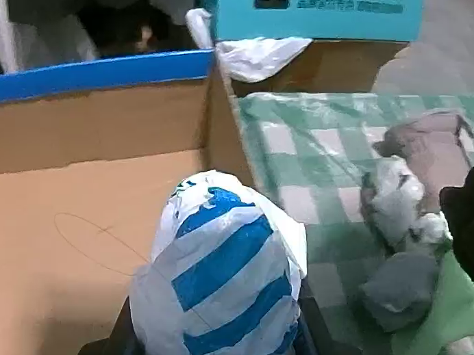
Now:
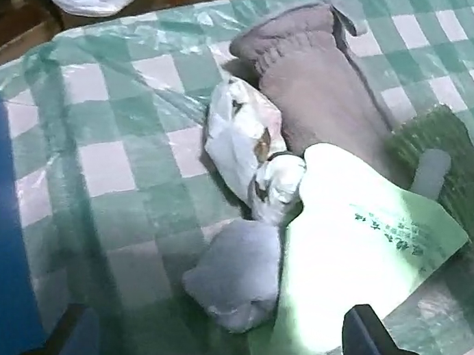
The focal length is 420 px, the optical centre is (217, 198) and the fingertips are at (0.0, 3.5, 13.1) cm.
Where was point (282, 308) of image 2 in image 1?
[431, 314]
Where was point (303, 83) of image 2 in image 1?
[437, 168]
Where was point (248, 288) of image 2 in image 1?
[414, 295]
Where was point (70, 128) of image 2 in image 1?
[270, 171]
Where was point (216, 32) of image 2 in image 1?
[368, 118]
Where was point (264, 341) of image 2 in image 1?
[407, 340]
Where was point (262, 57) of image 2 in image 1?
[410, 144]
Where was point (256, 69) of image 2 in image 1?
[402, 152]
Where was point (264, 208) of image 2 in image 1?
[414, 247]
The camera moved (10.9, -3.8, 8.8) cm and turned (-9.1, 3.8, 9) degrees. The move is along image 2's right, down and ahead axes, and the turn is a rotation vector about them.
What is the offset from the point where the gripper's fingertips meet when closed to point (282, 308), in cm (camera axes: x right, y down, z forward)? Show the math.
Same point in image 1: (431, 314)
Lens distortion: too large to triangulate
Depth ≈ 18.2 cm
Right of the camera ≈ 2.9 cm
Down from the camera ≈ 5.0 cm
From the fingertips = (right, down, depth) − fingertips = (2.9, 5.0, 18.2) − (0.0, 3.5, 13.1) = (2.9, 1.5, 5.1) cm
Is that point where the fingertips would close? no
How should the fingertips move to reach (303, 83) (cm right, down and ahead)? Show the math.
Same point in image 1: (437, 168)
Lens distortion: too large to triangulate
Depth ≈ 24.6 cm
Right of the camera ≈ 5.2 cm
Down from the camera ≈ -7.0 cm
From the fingertips = (right, down, depth) − fingertips = (5.2, -7.0, 24.6) − (0.0, 3.5, 13.1) = (5.2, -10.5, 11.5) cm
Is that point where the fingertips would close? no
